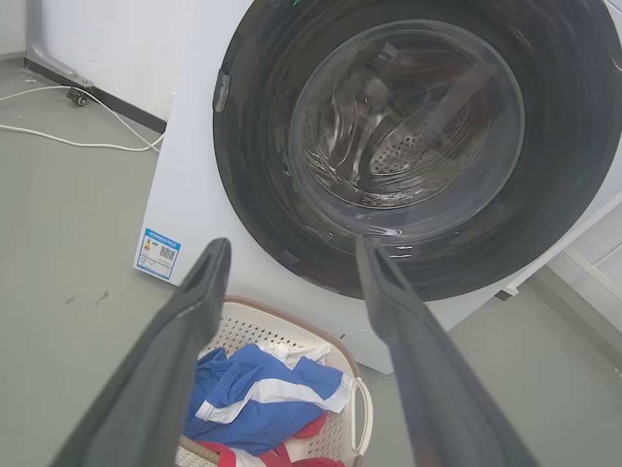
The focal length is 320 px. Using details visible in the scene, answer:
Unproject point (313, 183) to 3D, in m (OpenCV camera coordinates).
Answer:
(0.003, -0.080, 0.504)

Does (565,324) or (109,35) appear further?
(565,324)

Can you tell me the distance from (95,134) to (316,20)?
2.866ft

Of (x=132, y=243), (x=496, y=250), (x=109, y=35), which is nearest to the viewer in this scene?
(x=496, y=250)

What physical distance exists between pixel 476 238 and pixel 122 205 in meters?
0.778

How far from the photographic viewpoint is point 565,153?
0.372 m

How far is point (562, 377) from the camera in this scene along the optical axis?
111.5 centimetres

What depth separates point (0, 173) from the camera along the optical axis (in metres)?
0.671

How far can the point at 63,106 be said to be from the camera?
93.8cm

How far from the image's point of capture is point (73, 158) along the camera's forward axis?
806 millimetres

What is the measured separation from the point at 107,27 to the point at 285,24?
0.898 metres

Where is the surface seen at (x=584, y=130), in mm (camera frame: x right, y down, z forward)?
(312, -118, 350)

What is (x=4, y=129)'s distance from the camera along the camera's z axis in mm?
763

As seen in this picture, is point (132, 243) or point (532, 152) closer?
point (532, 152)

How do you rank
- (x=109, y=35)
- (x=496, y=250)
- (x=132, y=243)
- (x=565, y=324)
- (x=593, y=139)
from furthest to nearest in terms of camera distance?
(x=565, y=324) > (x=109, y=35) > (x=132, y=243) > (x=496, y=250) > (x=593, y=139)

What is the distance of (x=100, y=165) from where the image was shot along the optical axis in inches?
32.84

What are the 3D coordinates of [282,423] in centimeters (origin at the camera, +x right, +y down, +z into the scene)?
(-4.3, 28.3, 47.3)

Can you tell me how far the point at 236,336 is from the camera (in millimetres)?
583

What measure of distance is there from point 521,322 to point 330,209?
3.836 feet

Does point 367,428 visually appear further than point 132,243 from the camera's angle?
No

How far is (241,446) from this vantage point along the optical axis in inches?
17.85

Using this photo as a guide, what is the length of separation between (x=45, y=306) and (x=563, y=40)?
81.8 centimetres

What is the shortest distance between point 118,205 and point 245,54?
59.0 centimetres
